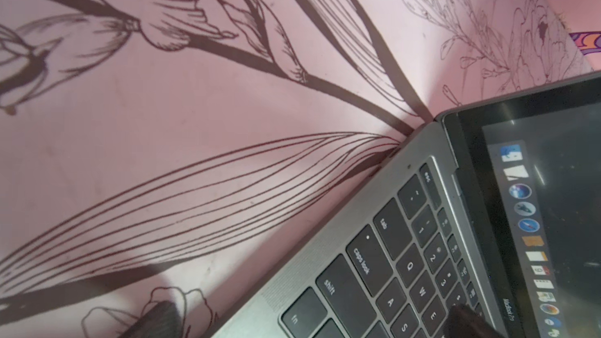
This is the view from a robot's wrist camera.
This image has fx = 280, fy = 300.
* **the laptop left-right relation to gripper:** Right.
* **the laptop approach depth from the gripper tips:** 5.6 cm.
